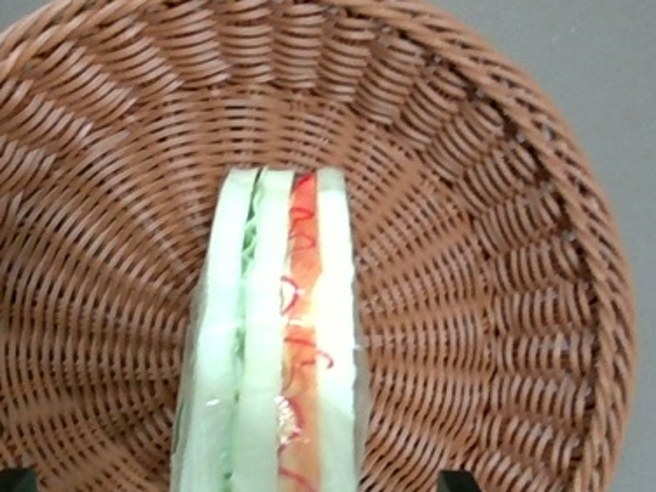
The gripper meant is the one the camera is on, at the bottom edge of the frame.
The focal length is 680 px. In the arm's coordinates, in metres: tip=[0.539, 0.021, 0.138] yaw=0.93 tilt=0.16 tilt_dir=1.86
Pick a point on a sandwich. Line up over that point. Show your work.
Sandwich: pixel (266, 386)
Spot straight below the gripper: (240, 448)
Error right in the picture ≈ 0.008 m
Error up in the picture ≈ 0.014 m
Picture right, in the arm's axes = (cos(yaw), sin(yaw)) = (cos(0.93), sin(0.93)) = (0.598, 0.802)
Picture up, in the arm's axes = (-sin(yaw), cos(yaw)) = (-0.802, 0.598)
Move = error right · picture right + error up · picture up = 0.008 · (0.598, 0.802) + 0.014 · (-0.802, 0.598) = (-0.006, 0.015) m
Goal = tip + move = (0.539, 0.021) + (-0.006, 0.015) = (0.533, 0.036) m
Distance to move = √((-0.006)² + 0.015²) = 0.016 m
Lined up to begin with (within 0.02 m)? 0.016 < 0.02, so yes
